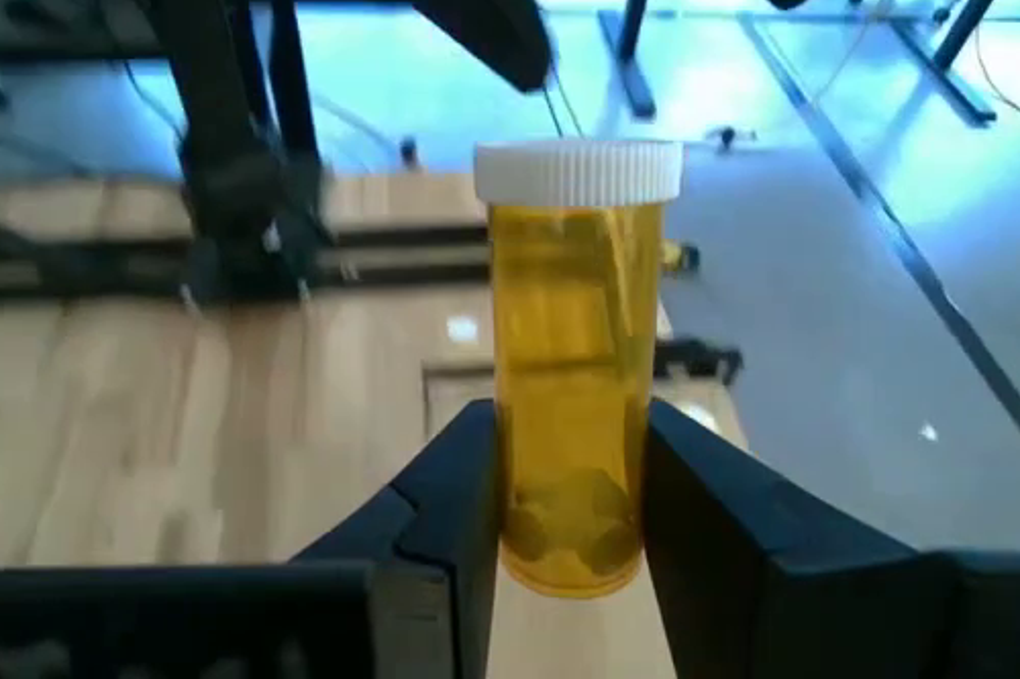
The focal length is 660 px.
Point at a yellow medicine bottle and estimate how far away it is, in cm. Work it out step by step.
Position in the image: (578, 353)
Opposite edges: (578, 139), (578, 598)
Apparent size = 598 - 139 = 459 px
True size ≈ 6.3 cm
Distance from the camera = focal length * true size / apparent size = 660 * 6.3 / 459 = 9.1 cm
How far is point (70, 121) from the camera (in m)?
2.067
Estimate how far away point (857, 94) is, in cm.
269.7
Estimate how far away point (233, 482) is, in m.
0.526
